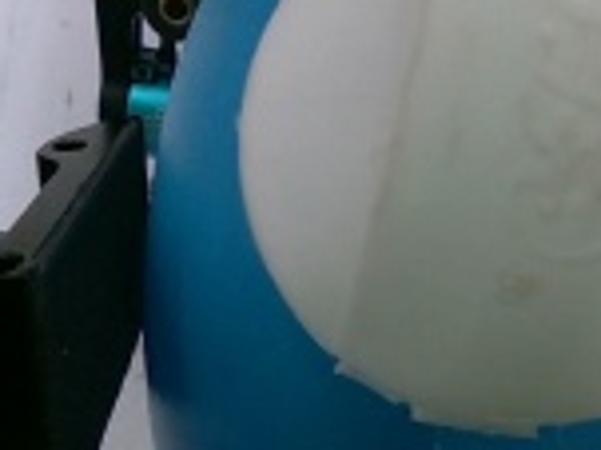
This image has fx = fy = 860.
### Estimate the distance between the camera and the spot at pixel [276, 444].
A. 14.9 centimeters
B. 8.0 centimeters
B.

### what is distance between the spot at pixel [272, 396] and the spot at pixel [435, 400]
A. 1.8 centimeters
B. 3.4 centimeters
A.

### how far away is the spot at pixel [348, 61] from the camera in this shot
A. 12.8 centimeters
B. 6.2 centimeters
C. 3.0 centimeters
D. 26.6 centimeters
B.

### Has the spot at pixel [435, 400] got more than 2.9 centimeters of space between it and the camera?
A. Yes
B. No
A.

